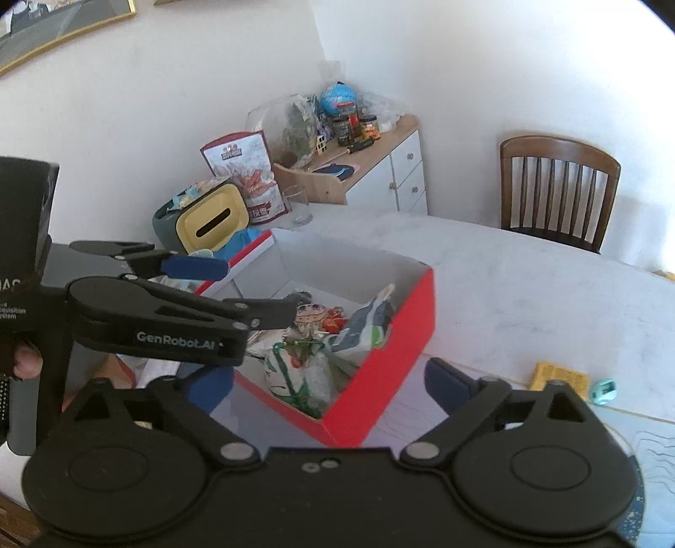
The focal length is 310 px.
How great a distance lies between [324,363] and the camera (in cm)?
37.3

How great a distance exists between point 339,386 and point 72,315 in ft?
1.020

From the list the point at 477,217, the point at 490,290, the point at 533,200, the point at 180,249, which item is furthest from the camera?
the point at 477,217

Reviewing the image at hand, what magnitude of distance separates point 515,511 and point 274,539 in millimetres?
39

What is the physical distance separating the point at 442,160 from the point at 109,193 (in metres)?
1.144

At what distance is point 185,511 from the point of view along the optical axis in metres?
0.038

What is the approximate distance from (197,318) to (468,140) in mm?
1195

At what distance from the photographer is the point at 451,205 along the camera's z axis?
124.1 centimetres

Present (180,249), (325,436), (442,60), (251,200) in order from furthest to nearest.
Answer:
(442,60), (251,200), (180,249), (325,436)

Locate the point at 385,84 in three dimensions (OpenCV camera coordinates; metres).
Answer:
(0.209, -0.786, 1.019)

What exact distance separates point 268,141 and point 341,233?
0.413 m

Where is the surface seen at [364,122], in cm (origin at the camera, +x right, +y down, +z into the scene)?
(11.2, -56.3, 95.9)

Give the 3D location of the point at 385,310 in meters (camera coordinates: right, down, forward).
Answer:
(0.063, 0.026, 0.366)

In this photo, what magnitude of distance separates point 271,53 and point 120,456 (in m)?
1.154

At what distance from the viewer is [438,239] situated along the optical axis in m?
0.552

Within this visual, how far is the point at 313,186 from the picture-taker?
2.486ft

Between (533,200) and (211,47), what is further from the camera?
(533,200)

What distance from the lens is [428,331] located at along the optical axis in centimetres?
38.6

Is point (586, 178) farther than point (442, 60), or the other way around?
point (442, 60)

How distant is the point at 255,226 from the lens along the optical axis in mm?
760

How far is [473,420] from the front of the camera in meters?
0.067

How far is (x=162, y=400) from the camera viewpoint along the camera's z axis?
2.85 inches

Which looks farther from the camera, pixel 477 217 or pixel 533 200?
pixel 477 217
